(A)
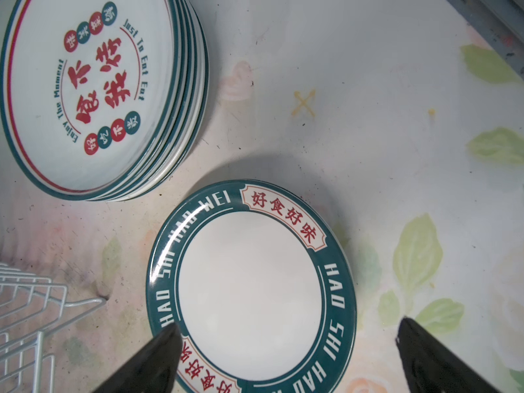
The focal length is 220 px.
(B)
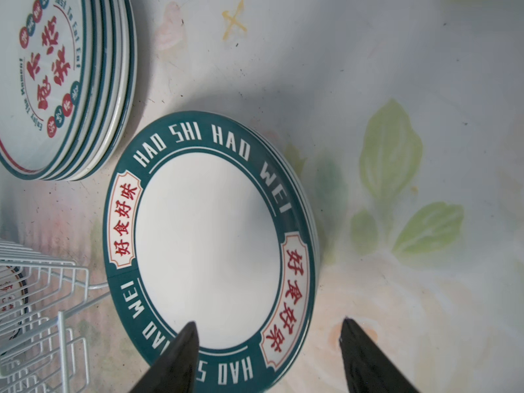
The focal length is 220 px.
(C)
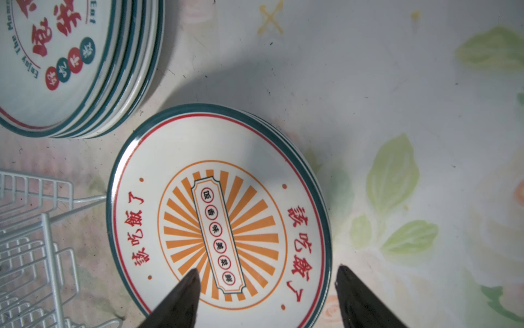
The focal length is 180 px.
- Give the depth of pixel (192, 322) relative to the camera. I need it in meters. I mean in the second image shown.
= 0.093
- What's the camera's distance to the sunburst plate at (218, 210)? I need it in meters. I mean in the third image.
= 0.141
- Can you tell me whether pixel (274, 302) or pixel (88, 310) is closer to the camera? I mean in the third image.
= pixel (274, 302)
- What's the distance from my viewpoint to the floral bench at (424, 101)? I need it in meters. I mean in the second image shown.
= 0.119
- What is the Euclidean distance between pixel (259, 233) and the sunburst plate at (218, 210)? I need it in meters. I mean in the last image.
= 0.036
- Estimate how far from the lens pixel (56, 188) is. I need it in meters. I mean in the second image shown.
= 0.294
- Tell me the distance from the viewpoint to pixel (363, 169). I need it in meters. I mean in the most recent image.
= 0.136
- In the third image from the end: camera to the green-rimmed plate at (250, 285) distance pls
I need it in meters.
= 0.194
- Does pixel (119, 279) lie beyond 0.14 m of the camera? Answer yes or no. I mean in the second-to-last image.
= Yes
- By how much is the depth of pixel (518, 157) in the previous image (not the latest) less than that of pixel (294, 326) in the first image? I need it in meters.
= 0.068
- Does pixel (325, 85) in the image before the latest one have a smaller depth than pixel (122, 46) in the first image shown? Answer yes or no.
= Yes
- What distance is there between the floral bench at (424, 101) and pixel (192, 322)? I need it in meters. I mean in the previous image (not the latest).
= 0.155
